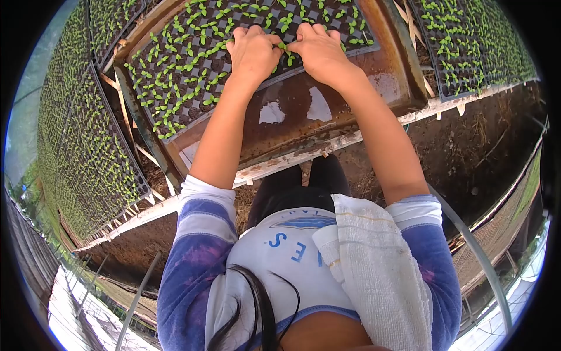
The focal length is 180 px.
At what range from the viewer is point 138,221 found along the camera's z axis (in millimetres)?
638

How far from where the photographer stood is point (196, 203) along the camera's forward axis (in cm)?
24.6

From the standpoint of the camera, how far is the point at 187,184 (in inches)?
10.43

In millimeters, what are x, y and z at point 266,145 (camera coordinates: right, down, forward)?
(-37, -72, 438)

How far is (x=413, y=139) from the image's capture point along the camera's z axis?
4.144 ft

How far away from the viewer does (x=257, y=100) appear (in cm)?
38.5

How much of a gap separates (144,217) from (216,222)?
66.1 centimetres

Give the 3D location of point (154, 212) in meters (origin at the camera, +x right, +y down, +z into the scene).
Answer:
(-0.525, 0.156, 0.591)

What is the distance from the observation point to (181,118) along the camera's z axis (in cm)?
38.3

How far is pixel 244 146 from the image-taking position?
44.3 centimetres

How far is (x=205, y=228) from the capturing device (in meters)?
0.221

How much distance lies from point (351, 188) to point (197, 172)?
1.393 metres

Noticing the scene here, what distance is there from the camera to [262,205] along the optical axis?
0.521m

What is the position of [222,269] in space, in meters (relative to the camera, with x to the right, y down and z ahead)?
(-0.074, 0.118, 0.191)

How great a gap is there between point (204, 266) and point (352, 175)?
1.338m
